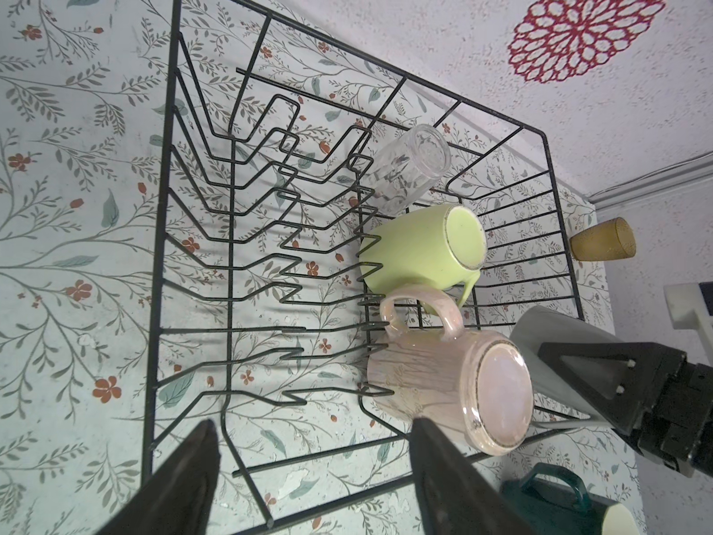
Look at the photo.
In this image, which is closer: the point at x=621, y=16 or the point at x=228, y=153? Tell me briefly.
the point at x=228, y=153
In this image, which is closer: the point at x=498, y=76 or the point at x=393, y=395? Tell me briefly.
the point at x=393, y=395
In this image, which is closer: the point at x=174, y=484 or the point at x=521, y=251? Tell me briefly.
the point at x=174, y=484
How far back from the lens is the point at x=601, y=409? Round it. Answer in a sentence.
It's about 11 inches away.
